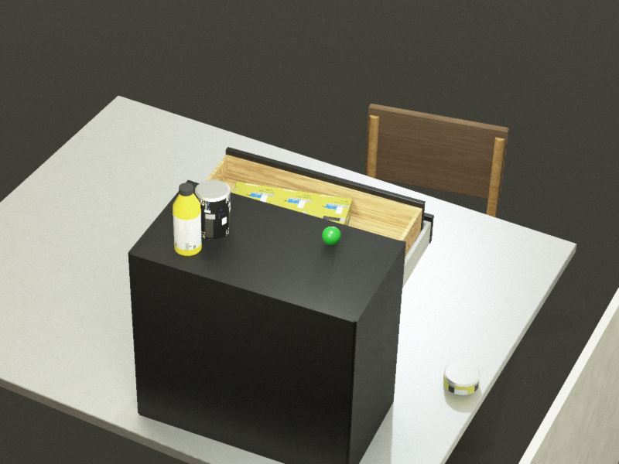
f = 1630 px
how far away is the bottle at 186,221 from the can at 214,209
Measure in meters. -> 0.07 metres.
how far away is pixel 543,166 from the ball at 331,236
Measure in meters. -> 2.79 metres.
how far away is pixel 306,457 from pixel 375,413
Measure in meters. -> 0.19 metres.
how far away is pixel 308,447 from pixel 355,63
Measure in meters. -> 3.28 metres.
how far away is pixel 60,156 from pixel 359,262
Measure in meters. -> 1.35 metres.
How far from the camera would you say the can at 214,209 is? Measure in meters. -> 3.37 metres.
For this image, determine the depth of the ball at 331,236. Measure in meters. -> 3.40 metres.
